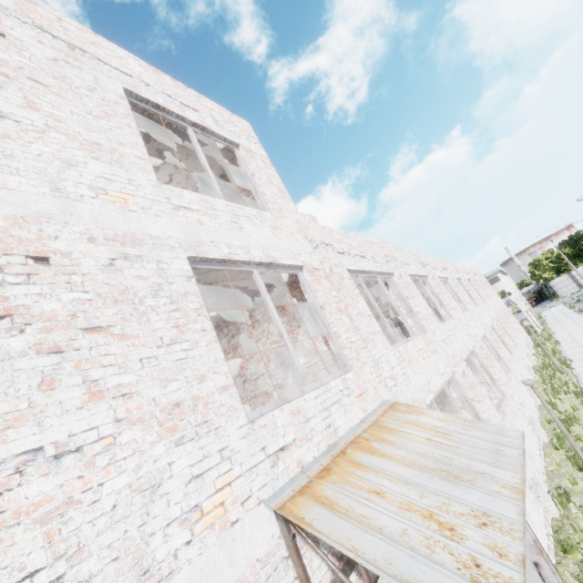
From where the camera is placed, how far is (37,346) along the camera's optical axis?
2242 mm

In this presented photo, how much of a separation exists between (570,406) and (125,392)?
55.0ft

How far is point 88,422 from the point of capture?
86.8 inches

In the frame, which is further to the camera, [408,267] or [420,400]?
[408,267]

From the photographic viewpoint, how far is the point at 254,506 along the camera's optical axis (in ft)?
8.84

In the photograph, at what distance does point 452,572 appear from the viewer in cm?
206

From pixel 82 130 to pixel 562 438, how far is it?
52.1 feet

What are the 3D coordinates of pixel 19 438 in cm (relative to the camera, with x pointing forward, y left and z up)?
(192, 179, -97)

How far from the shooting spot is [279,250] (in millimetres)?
5488

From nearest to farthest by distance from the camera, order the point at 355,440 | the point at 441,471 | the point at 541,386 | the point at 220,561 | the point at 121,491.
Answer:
the point at 121,491
the point at 220,561
the point at 441,471
the point at 355,440
the point at 541,386

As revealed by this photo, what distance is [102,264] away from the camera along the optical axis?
296 cm

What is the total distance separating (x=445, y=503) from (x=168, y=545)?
7.91ft

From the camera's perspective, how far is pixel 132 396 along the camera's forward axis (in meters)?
2.50

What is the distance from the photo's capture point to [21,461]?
73.6 inches

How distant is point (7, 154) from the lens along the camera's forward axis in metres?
2.91

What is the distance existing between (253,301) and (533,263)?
95.4 meters

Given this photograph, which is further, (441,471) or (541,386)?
(541,386)

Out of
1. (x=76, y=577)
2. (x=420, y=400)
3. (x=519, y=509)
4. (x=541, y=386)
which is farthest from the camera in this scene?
(x=541, y=386)

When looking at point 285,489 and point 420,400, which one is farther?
point 420,400

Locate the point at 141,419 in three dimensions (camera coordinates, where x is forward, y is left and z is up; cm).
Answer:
(245, 126, -108)

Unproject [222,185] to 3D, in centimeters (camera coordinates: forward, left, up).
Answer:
(827, 195, 301)

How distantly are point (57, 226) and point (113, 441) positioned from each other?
6.91 ft

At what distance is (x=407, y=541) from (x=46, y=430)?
9.30 ft
